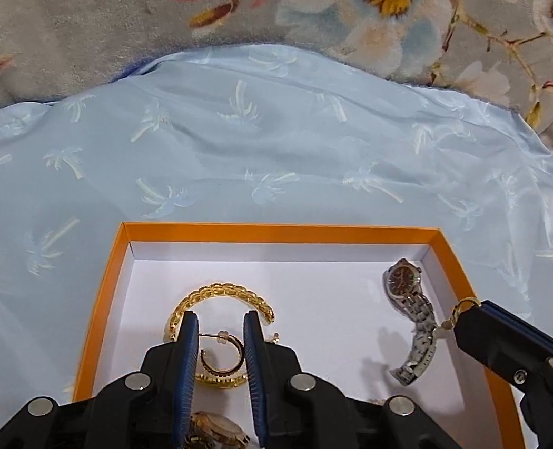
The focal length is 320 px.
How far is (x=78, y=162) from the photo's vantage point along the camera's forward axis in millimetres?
230

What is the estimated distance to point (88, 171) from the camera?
0.227m

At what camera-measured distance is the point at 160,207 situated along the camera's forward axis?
22.3 centimetres

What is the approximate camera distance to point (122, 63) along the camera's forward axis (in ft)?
1.017

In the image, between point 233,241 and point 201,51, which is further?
point 201,51

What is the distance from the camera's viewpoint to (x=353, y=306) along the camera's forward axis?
0.186 m

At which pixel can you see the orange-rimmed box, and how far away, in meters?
(275,231), 0.187 meters

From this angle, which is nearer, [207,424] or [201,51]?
[207,424]

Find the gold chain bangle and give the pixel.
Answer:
[215,292]

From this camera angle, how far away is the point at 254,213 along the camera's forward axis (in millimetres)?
234

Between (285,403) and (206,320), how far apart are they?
0.326 ft

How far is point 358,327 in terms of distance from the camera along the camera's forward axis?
176 millimetres

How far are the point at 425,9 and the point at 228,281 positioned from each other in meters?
0.373

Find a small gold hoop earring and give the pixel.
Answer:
(220, 360)

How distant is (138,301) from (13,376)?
0.087 metres

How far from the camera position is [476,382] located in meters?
0.145

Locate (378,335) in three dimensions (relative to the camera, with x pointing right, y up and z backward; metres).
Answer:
(0.061, -0.063, -0.174)

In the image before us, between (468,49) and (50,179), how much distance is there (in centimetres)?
51.0

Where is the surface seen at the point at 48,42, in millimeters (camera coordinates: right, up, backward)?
(-242, 210, -251)

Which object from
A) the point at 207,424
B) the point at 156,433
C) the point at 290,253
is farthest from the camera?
the point at 290,253
